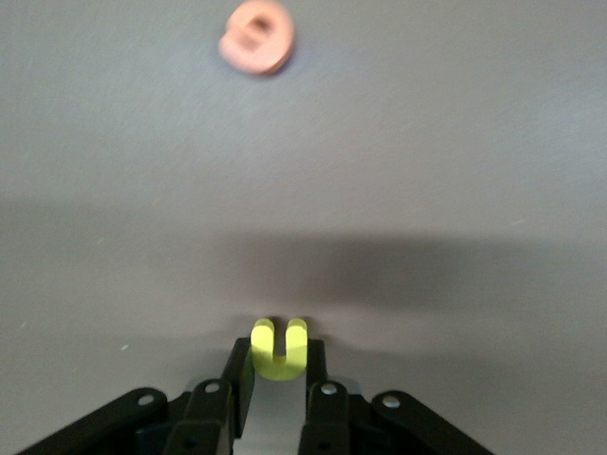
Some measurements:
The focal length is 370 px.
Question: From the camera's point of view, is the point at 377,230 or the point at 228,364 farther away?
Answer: The point at 377,230 sits farther back.

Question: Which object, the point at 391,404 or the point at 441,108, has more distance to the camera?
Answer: It would be the point at 441,108.

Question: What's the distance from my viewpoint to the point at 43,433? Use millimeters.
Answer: It's about 176 millimetres away.

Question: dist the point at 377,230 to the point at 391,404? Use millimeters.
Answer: Just about 74 millimetres.

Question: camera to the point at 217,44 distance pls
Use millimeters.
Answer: Its depth is about 152 millimetres.

